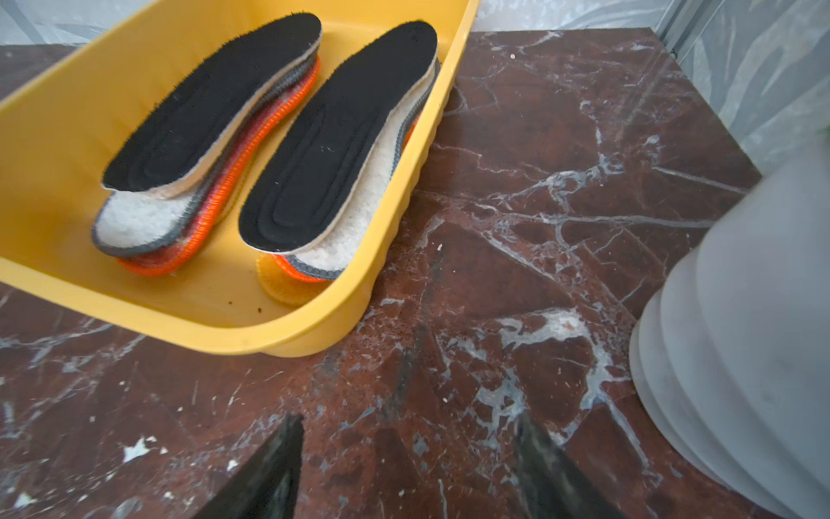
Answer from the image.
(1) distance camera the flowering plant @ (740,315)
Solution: 8.8 cm.
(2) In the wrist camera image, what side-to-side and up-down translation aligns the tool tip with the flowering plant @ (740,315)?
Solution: Right 10.0 cm / up 3.5 cm.
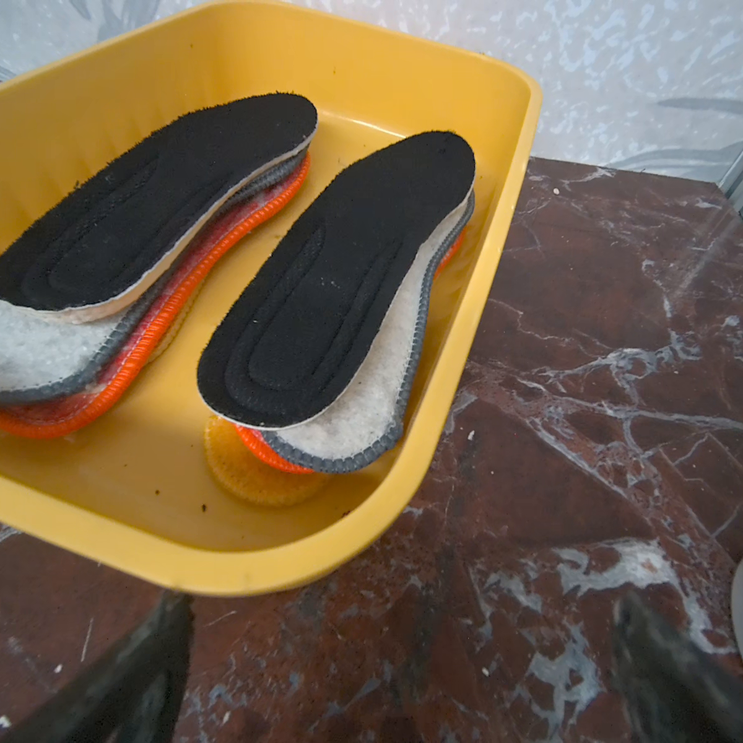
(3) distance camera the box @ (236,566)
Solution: 9.3 cm.
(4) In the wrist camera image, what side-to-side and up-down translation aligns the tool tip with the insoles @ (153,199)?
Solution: Left 12.9 cm / up 6.7 cm.
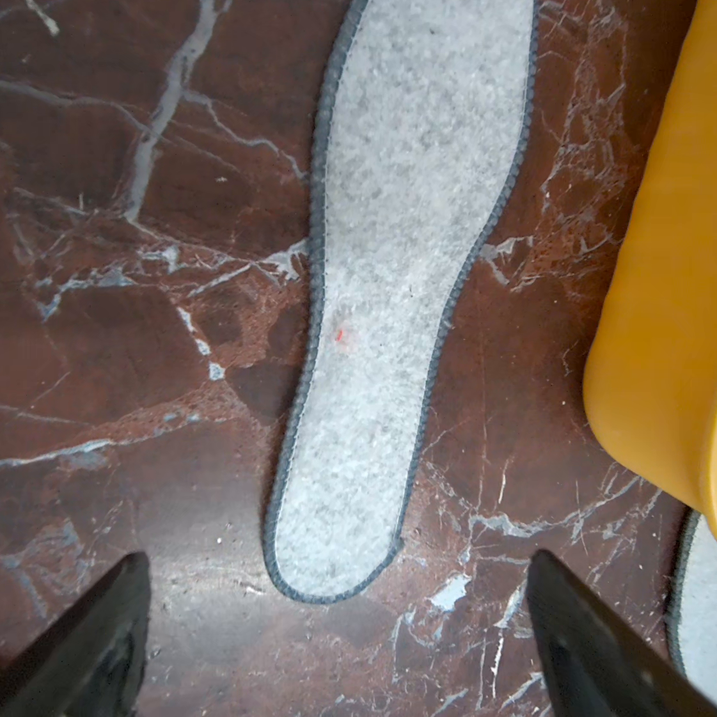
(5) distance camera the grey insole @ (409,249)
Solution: 16.4 cm.
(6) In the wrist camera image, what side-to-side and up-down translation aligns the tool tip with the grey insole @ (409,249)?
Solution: Right 2.5 cm / up 4.0 cm.
